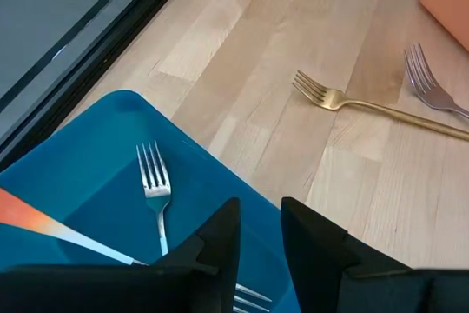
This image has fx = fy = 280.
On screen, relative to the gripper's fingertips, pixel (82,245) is lower.
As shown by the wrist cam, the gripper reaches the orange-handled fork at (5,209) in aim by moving down.
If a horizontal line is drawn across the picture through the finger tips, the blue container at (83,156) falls above it.
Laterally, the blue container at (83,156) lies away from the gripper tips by 0.12 meters to the left.
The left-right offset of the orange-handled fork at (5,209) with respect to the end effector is 0.15 meters to the left.
